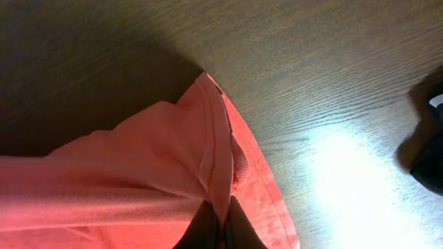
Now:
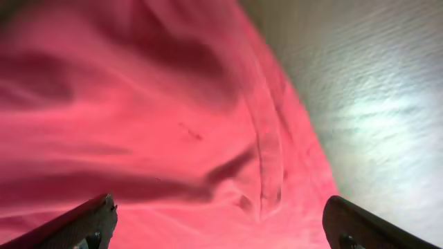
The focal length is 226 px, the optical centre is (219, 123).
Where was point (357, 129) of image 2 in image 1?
[281, 149]
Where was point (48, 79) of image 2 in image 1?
[128, 118]
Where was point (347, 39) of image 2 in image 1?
[268, 105]
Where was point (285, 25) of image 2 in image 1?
[242, 99]
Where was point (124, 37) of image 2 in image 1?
[172, 100]
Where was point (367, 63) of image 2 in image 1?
[279, 116]
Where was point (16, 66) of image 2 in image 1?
[114, 111]
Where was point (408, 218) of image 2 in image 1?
[323, 210]
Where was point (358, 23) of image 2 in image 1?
[272, 99]
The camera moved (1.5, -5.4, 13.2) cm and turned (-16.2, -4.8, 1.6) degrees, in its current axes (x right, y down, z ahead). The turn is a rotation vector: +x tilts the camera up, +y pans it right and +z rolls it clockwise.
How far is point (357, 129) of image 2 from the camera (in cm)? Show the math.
In image 1: (281, 149)
Lens distortion: small
With the camera's turn undone = (281, 149) rotated by (16.2, 4.8, -1.6) degrees = (302, 82)
Shift in x = 302 − 357 = -55 px
Pixels from centre = 302 − 219 = 83 px
Depth = (focal length × move right − pixels from centre × move ahead) ÷ shift = (226 × 1.5 − 83 × 13.2) ÷ (-55) = (339 − 1095.6) ÷ (-55) = -756.6 ÷ (-55) = 13.8 cm
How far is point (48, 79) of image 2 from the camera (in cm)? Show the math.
In image 1: (128, 118)
Lens distortion: small
With the camera's turn undone = (128, 118) rotated by (16.2, 4.8, -1.6) degrees = (145, 55)
Shift in x = 145 − 48 = 97 px
Pixels from centre = 145 − 219 = -74 px
Depth = (focal length × move right − pixels from centre × move ahead) ÷ shift = (226 × 1.5 − (-74) × 13.2) ÷ 97 = (339 − (-976.8)) ÷ 97 = 1315.8 ÷ 97 = 13.6 cm
